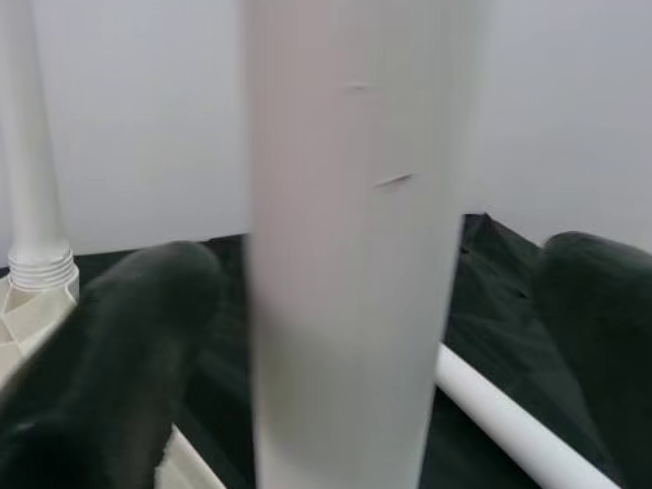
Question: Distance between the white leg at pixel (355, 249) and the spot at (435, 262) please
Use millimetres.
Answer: 15

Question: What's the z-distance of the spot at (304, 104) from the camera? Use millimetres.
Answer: 73

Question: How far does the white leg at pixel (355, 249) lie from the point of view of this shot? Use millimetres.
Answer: 81

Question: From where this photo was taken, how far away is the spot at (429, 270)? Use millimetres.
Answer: 87

